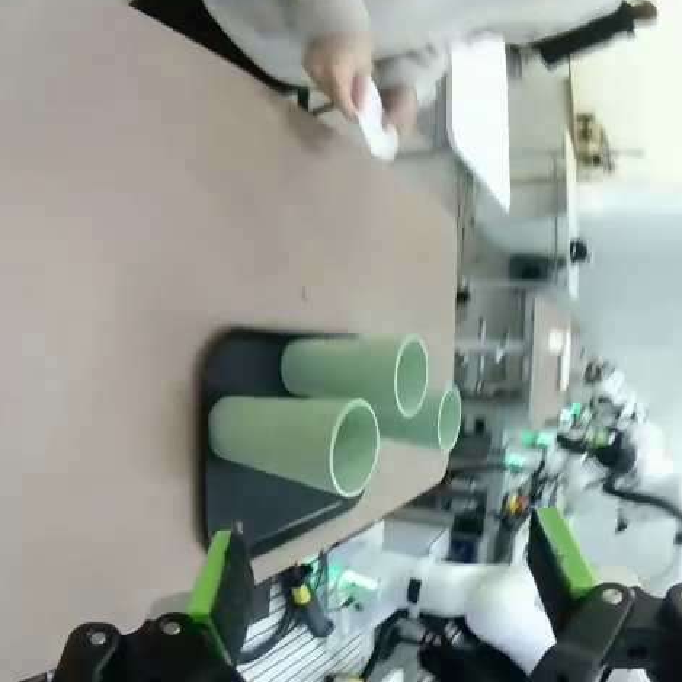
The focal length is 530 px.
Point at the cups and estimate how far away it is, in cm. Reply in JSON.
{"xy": [343, 412], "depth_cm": 44.7}
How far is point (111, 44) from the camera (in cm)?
37.3
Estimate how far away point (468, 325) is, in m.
4.313
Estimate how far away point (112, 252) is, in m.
0.406
